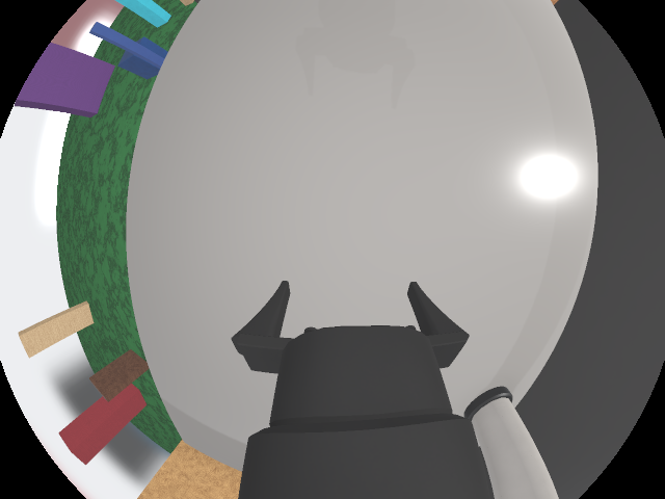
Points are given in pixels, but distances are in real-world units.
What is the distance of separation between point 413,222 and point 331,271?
3.82 inches

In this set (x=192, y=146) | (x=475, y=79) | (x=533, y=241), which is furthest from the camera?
(x=192, y=146)

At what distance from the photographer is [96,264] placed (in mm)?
1165

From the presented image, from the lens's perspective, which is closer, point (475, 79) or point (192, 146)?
point (475, 79)

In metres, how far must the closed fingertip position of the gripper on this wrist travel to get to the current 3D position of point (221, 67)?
0.32

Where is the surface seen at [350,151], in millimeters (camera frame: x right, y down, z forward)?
(18, -98, 202)

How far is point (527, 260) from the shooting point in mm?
194

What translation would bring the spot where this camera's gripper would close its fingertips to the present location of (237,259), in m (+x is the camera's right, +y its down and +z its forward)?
(-0.121, -0.011, 0.115)

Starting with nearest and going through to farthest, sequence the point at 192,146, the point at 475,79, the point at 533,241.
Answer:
the point at 475,79 → the point at 533,241 → the point at 192,146

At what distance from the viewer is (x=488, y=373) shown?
0.23 m

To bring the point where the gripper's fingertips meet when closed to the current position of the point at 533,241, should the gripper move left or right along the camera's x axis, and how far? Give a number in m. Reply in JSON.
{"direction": "right", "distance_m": 0.239}

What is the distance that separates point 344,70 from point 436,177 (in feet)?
0.51

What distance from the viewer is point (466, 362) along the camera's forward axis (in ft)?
0.74

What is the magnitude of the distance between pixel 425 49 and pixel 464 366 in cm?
40.8

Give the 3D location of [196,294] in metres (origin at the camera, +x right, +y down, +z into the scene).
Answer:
(-0.188, 0.063, 0.257)

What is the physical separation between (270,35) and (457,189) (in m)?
0.31

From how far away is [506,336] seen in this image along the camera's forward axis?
21.3cm

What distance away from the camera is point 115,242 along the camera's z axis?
1.05 metres

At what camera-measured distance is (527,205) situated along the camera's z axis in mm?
183

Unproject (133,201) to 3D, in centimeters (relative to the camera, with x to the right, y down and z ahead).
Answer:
(-33.2, -8.0, 24.9)

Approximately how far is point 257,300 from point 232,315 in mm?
48

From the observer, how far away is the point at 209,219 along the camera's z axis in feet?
0.77

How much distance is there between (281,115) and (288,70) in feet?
0.21

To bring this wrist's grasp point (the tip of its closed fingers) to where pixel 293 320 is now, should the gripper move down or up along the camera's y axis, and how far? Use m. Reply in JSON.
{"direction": "down", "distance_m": 0.061}

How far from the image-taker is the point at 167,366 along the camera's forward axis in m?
0.31
